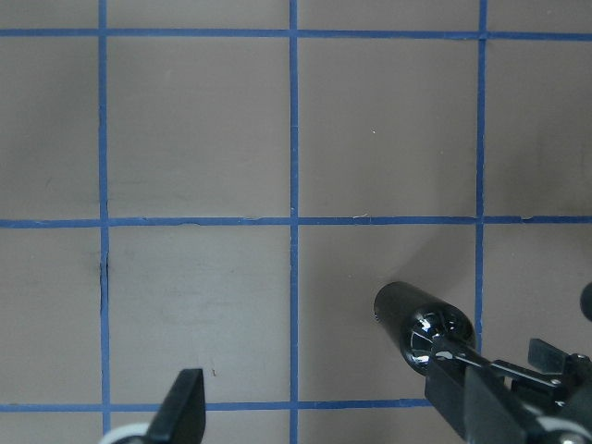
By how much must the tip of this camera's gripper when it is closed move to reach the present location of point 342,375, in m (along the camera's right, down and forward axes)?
(0.044, 0.141, 0.395)

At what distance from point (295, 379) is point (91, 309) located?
0.907 ft

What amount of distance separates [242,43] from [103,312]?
0.386 meters

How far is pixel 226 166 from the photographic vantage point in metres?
0.546

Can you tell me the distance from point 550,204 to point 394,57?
27.9 cm

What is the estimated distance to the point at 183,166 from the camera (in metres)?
0.544

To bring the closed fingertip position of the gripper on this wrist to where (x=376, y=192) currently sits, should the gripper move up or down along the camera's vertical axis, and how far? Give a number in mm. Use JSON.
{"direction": "up", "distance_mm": 95}

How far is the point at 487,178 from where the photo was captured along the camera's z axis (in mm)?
555

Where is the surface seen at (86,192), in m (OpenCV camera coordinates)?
(-0.270, -0.036, 0.541)

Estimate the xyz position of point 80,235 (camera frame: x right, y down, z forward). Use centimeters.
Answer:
(-27.8, 1.8, 54.2)

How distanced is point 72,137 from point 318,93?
0.316 metres

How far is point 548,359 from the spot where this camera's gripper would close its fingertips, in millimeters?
248

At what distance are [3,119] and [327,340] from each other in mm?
498

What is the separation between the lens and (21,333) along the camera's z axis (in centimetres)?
54.2

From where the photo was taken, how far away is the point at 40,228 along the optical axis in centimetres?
54.0

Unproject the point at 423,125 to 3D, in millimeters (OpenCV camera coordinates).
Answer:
(159, -124, 551)

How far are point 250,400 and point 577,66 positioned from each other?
1.995 feet

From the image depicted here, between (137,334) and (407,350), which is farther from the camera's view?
(137,334)

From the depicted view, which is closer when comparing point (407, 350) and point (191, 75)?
point (407, 350)

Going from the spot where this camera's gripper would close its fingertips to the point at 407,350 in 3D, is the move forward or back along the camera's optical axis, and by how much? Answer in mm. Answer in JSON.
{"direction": "forward", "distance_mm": 238}

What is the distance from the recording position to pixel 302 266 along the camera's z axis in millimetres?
551

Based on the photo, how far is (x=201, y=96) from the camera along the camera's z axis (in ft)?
1.781

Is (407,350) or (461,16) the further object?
(461,16)

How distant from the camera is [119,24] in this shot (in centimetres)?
53.8

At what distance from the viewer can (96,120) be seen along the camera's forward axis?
0.540m
